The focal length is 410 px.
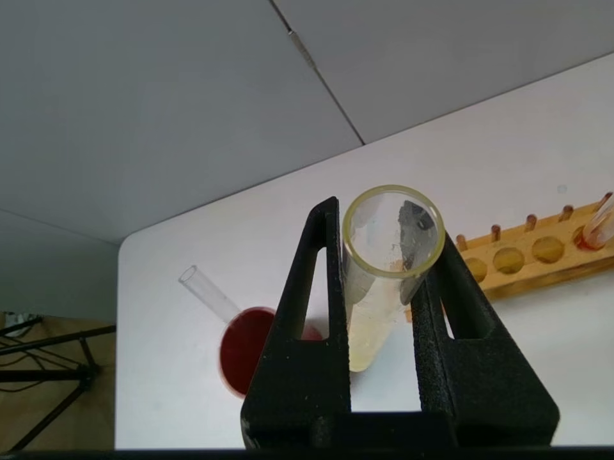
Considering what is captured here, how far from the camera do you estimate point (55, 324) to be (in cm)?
178.9

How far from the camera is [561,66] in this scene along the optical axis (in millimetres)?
423

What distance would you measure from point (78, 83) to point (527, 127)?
17.32 inches

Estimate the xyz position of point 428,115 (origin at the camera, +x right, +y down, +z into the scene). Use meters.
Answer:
(0.143, -0.134, 0.474)

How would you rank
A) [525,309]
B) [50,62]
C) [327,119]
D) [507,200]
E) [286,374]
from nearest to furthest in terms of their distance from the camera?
[286,374]
[50,62]
[525,309]
[507,200]
[327,119]

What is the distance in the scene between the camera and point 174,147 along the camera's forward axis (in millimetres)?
460

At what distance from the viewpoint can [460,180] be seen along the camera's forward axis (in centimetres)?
44.6

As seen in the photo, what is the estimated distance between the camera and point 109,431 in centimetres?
149.4

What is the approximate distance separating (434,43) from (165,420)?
0.514 metres

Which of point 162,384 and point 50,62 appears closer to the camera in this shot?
point 50,62

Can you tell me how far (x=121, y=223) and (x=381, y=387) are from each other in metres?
0.420

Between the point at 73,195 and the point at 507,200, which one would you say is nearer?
the point at 507,200

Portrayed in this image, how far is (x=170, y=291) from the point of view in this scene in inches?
22.49

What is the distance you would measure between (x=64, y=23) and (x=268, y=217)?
11.65 inches

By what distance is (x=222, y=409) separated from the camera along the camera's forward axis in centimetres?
48.3

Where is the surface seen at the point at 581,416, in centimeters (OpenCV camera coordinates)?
(23.7, 16.1, 33.6)

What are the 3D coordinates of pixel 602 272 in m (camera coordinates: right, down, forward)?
(0.274, 0.040, 0.361)

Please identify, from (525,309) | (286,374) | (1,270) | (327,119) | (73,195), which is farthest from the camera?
(1,270)

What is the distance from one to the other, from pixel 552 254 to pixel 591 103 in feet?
0.692

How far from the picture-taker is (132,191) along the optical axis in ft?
1.731

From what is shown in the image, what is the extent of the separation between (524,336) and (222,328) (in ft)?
1.120

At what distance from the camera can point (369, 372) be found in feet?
1.398
